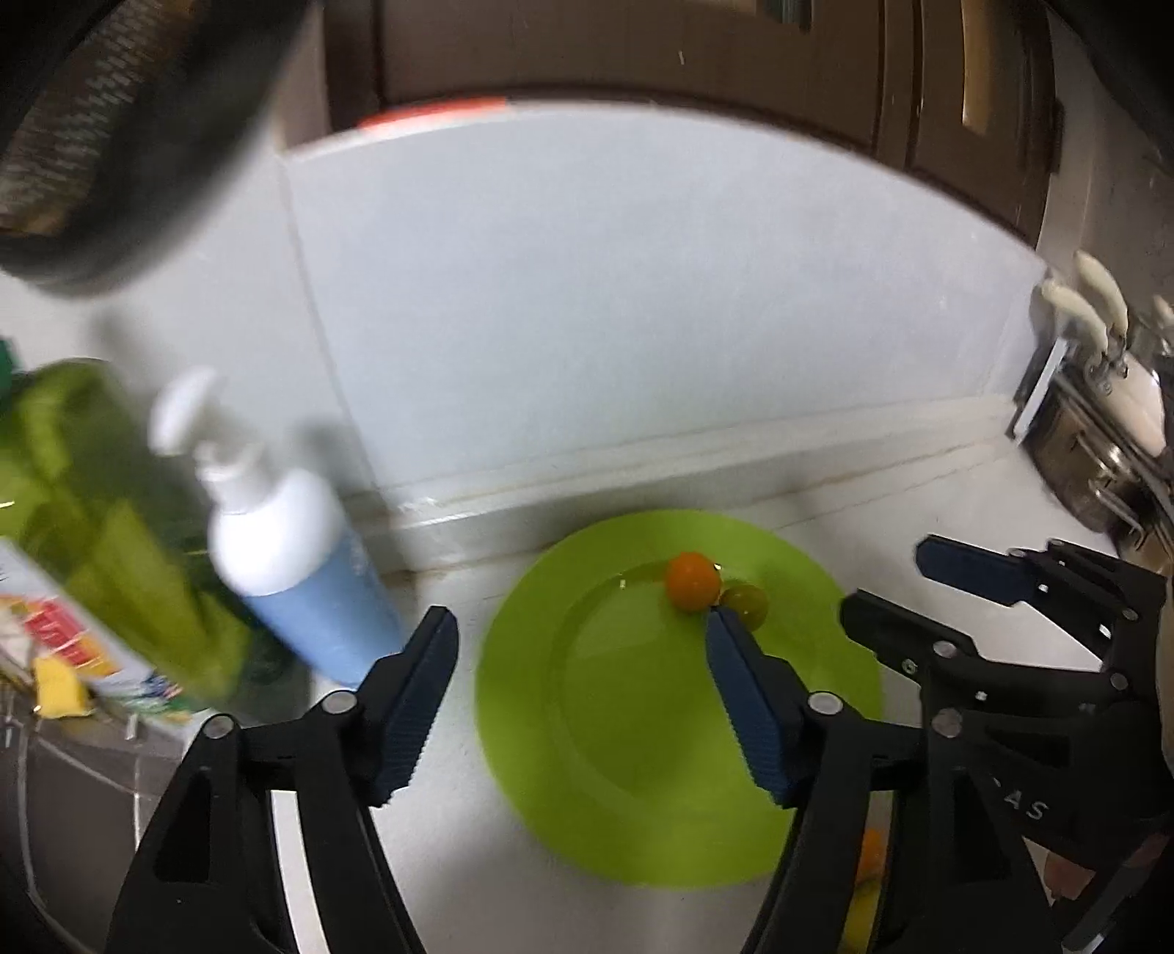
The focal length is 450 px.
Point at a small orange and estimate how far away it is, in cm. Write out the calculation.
Location: (690, 577)
Opposite edges: (692, 552), (692, 611)
Span in the image = 611 - 552 = 59 px
True span ~ 3.4 cm
Distance from the camera = focal length * true span / span in the image = 450 * 3.4 / 59 = 25.9 cm
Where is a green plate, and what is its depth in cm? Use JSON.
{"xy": [609, 743], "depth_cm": 20.0}
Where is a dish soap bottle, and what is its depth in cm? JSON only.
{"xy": [283, 544], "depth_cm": 13.7}
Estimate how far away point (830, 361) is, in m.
0.266
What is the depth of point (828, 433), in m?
0.305
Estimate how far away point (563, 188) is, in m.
0.157
